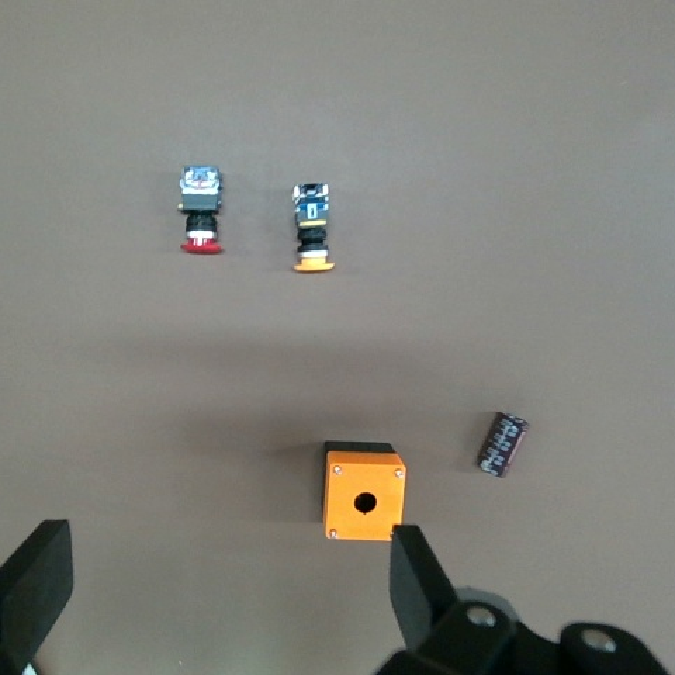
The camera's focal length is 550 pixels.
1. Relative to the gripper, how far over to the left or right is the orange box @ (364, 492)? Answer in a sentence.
For the fingers to line up with the orange box @ (364, 492), the hand should shift 0.103 meters to the right.
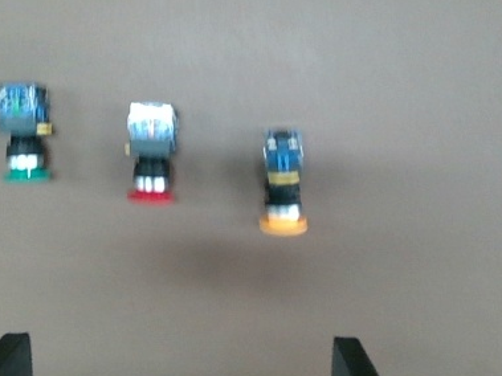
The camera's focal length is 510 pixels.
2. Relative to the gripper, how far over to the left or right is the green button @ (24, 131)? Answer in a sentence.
For the fingers to line up with the green button @ (24, 131), the hand should shift 0.143 meters to the left.
